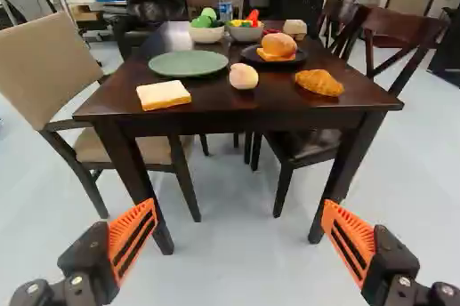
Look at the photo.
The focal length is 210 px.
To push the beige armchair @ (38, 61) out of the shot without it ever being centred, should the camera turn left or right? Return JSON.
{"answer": "right"}
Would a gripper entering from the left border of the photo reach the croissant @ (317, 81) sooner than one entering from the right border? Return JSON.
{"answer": "no"}
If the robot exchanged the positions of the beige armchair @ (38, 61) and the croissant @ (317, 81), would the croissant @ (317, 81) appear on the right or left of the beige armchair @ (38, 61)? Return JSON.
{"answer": "left"}
